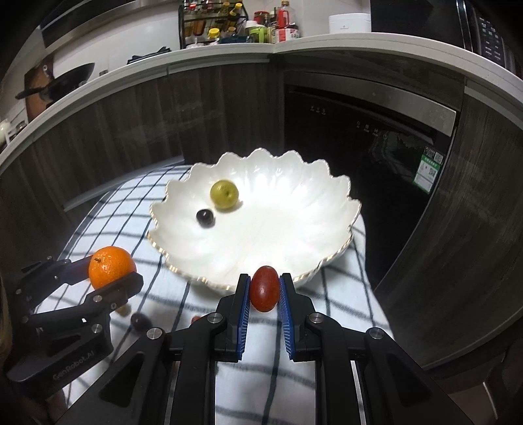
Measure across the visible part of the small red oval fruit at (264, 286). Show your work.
Real size ≈ 2.9 cm
Edge pixels: (264, 265), (264, 312)
Apparent size = 312 - 265 = 47 px
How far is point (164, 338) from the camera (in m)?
0.06
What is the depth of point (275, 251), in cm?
26.8
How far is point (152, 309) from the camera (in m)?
0.21
